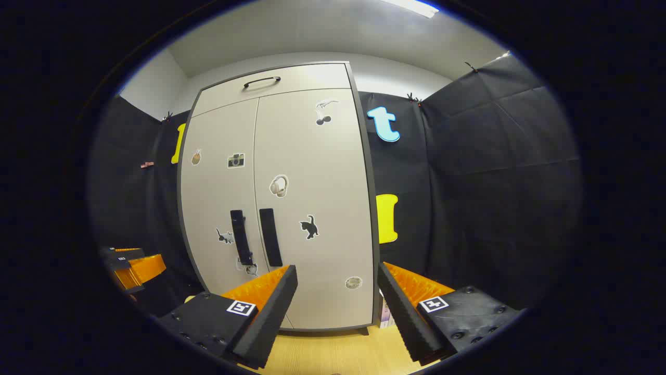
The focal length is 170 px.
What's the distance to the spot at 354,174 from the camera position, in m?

0.360

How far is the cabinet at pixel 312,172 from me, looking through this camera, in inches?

14.0

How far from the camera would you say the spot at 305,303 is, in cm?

34.0

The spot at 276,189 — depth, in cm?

35.0

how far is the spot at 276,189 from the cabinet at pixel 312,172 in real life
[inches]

3.6

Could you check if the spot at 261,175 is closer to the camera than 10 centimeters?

Nope

